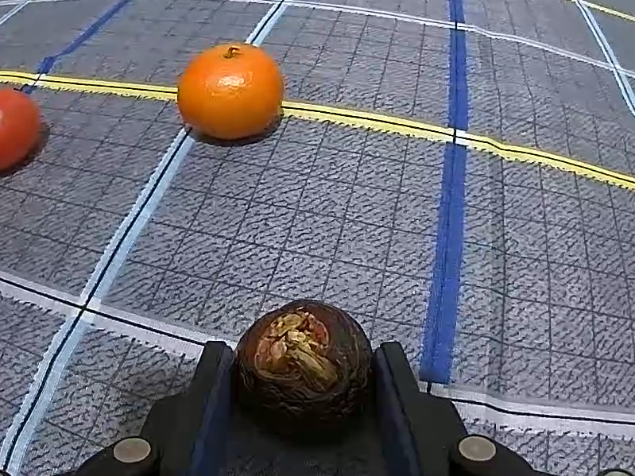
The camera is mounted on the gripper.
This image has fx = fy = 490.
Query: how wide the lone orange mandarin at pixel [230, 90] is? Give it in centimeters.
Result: Around 4.0 cm, I'd say.
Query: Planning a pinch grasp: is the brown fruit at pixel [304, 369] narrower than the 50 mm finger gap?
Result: Yep.
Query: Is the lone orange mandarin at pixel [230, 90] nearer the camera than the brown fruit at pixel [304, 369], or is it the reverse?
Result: Looks like the brown fruit.
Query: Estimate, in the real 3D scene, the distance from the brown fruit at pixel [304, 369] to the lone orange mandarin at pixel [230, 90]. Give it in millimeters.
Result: About 105 mm apart.
